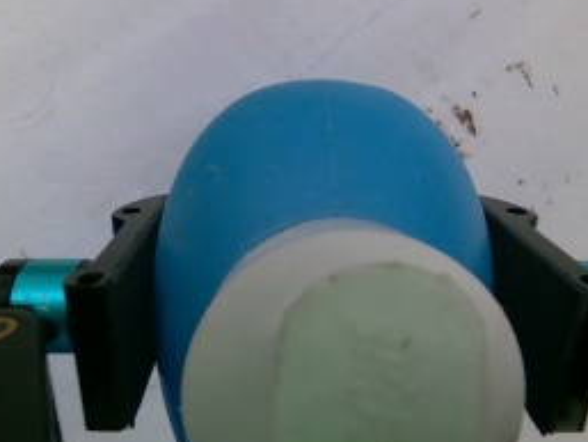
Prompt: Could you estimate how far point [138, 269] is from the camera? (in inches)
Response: 3 inches

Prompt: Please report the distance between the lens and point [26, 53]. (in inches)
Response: 9 inches

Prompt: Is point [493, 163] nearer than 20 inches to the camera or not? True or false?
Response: True

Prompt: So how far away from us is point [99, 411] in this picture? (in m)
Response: 0.08 metres

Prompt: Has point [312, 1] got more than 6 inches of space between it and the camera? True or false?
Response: True

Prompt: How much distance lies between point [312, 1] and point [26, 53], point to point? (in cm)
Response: 13 centimetres

